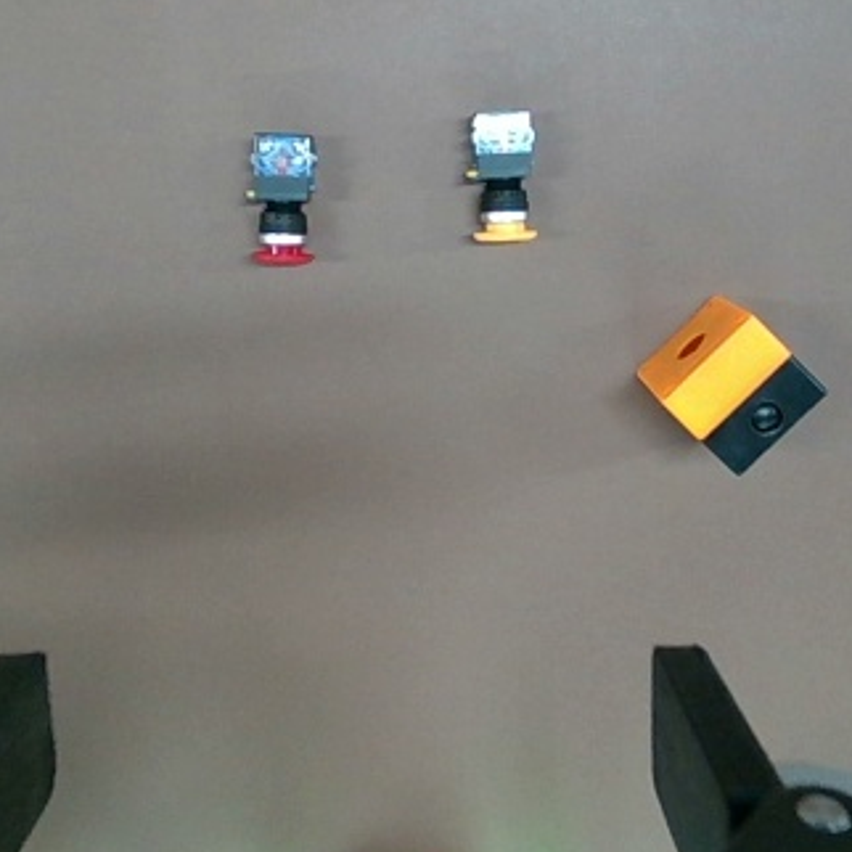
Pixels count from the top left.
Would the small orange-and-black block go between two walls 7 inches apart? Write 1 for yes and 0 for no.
1

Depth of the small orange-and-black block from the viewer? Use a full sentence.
Along the camera's viewing axis, the small orange-and-black block is 22.7 inches out.

